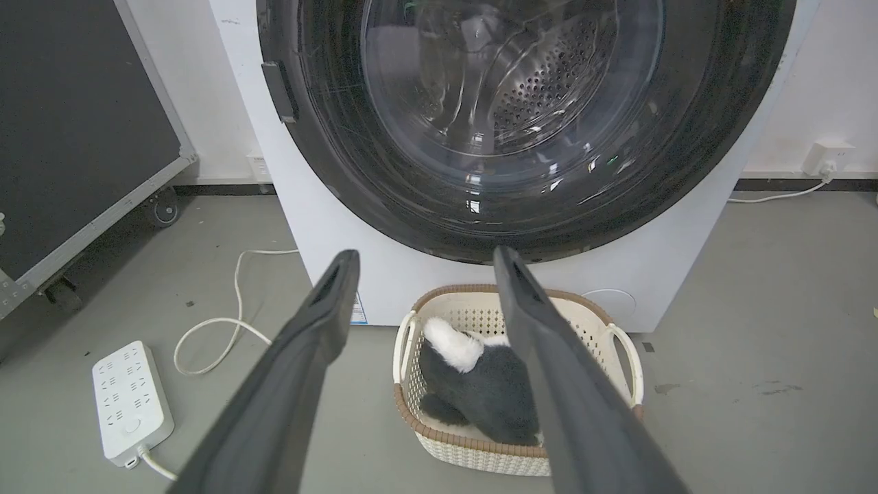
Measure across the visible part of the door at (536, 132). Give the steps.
True size ≈ 46.8 cm
Opposite edges: (288, 132), (741, 132)
Apparent size = 741 - 288 = 453 px
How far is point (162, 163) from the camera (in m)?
0.948
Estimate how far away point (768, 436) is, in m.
0.468
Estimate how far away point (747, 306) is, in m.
0.651
